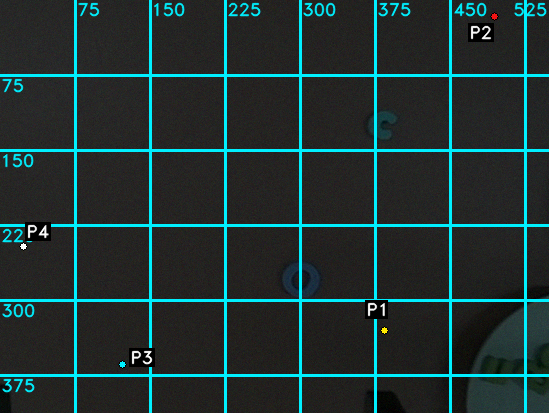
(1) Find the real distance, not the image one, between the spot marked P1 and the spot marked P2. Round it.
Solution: about 30 centimetres
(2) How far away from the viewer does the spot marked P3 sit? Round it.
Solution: about 54 centimetres
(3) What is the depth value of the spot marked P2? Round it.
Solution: about 55 centimetres
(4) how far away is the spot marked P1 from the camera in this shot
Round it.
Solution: about 56 centimetres
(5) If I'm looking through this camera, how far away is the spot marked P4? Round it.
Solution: about 52 centimetres
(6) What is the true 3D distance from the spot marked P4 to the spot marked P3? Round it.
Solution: about 14 centimetres
